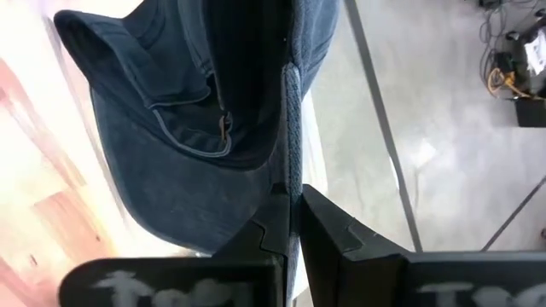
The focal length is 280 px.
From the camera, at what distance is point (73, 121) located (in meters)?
0.294

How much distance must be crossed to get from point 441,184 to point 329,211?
7.864 feet

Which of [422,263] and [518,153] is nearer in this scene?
[422,263]

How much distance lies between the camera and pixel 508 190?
2614 millimetres

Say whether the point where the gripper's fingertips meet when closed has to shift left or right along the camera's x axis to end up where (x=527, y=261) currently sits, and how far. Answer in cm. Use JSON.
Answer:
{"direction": "right", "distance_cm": 2.3}

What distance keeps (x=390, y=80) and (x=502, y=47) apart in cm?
135.7

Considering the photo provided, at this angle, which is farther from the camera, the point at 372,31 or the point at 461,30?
the point at 461,30

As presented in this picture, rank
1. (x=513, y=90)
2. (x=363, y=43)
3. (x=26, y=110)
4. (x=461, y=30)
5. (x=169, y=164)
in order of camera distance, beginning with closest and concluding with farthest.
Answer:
(x=169, y=164)
(x=26, y=110)
(x=363, y=43)
(x=461, y=30)
(x=513, y=90)

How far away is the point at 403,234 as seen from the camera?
6.408 feet

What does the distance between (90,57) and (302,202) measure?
0.671 ft

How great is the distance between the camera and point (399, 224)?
192.4cm

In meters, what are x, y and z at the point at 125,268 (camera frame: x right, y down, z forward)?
(-0.018, 0.015, 0.034)

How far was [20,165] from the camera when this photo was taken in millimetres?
277

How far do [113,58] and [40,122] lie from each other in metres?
0.147

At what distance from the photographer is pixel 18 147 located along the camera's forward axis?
27.5 centimetres

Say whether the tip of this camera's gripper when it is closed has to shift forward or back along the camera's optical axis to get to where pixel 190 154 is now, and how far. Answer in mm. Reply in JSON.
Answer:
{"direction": "forward", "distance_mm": 95}

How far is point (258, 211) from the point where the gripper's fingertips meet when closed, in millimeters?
32

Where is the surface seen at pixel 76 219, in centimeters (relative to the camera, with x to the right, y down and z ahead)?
(-21.6, 7.5, 30.4)

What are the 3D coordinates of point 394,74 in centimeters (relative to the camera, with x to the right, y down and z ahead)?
(76.4, -47.7, 172.0)

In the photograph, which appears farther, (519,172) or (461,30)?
(519,172)

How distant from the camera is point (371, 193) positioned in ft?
5.732

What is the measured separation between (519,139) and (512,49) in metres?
0.879

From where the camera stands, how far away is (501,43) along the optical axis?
224.6cm

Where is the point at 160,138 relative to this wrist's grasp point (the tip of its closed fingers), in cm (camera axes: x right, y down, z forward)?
(-9.6, -2.8, 10.5)

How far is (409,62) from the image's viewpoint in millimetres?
1769

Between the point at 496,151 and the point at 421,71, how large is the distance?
1270mm

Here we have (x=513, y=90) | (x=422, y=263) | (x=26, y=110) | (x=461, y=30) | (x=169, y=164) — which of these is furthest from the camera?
(x=513, y=90)
